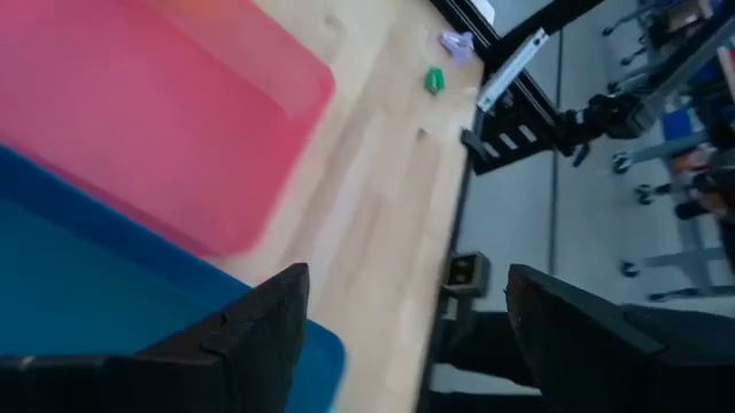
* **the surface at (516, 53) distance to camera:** 60.8 cm
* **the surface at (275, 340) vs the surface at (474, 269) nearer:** the surface at (275, 340)
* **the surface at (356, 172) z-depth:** 40.1 cm
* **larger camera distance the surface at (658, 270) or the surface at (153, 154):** the surface at (658, 270)
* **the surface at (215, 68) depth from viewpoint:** 32.6 cm
